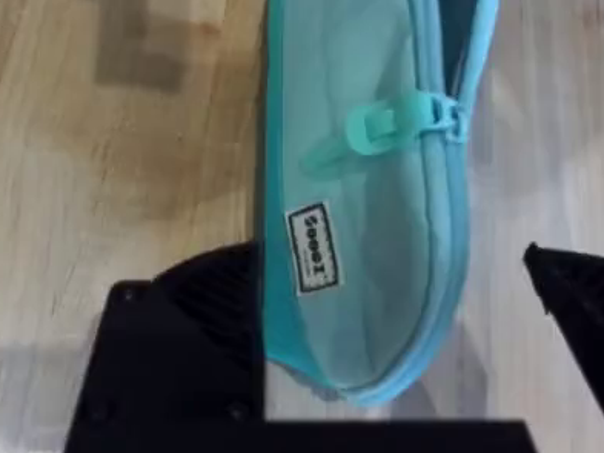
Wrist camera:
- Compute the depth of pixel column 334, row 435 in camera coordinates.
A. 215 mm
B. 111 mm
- B. 111 mm
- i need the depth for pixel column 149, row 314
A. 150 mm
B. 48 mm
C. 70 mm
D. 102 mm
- A. 150 mm
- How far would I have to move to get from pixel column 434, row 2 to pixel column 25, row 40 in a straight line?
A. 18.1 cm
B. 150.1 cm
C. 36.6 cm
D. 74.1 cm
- A. 18.1 cm
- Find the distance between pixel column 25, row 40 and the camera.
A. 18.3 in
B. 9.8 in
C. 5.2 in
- B. 9.8 in
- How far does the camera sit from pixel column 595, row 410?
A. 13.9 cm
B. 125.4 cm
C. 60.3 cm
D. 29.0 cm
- D. 29.0 cm
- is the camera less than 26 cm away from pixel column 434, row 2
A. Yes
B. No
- A. Yes
